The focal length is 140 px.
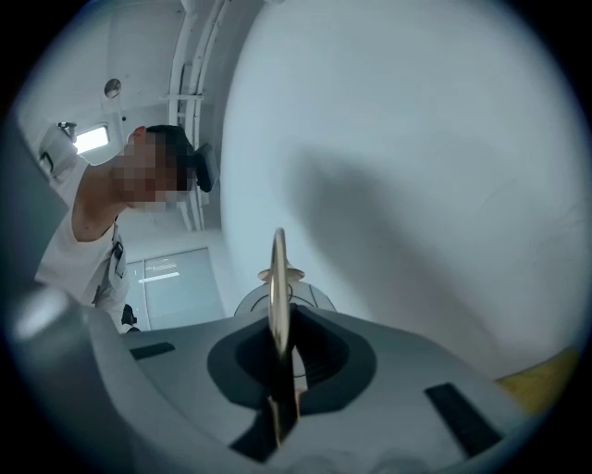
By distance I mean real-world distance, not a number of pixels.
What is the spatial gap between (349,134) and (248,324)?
0.882 feet

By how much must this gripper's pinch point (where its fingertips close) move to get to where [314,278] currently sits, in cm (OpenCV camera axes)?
(4.9, 6.0, 24.0)

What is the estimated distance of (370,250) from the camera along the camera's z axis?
0.210 m

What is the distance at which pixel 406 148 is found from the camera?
13.3cm

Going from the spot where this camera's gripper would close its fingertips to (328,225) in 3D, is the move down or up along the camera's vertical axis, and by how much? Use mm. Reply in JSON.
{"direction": "up", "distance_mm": 70}

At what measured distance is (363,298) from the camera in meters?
0.235

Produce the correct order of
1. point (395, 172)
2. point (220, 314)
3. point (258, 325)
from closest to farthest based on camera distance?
1. point (258, 325)
2. point (395, 172)
3. point (220, 314)

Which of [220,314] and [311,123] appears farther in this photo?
[220,314]

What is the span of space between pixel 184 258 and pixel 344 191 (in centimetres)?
211.4

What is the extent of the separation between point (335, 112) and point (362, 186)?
14.5cm

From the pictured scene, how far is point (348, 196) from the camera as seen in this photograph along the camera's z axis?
0.735 ft

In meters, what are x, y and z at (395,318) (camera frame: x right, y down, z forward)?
(0.165, 0.143, 0.186)

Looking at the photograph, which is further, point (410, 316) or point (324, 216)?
point (324, 216)

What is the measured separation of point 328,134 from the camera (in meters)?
0.222

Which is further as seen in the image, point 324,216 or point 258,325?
point 324,216

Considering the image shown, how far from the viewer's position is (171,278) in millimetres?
1382

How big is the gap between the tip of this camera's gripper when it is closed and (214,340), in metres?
0.066

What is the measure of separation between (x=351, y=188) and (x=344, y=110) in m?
0.136

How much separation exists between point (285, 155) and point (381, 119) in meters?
0.254

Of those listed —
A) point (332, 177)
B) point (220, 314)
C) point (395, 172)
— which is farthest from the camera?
point (220, 314)

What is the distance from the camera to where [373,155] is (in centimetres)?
17.1

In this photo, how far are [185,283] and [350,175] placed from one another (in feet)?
6.779

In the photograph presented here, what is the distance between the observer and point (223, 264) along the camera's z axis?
5.597ft

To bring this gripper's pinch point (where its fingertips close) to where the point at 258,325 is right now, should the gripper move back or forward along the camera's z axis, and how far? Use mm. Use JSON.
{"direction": "back", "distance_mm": 38}

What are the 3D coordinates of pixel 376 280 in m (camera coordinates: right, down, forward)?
(0.132, 0.078, 0.208)

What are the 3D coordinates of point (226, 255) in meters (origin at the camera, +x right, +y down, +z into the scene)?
(-0.971, 0.297, 1.769)

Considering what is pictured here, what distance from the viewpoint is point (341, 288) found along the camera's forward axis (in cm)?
27.5
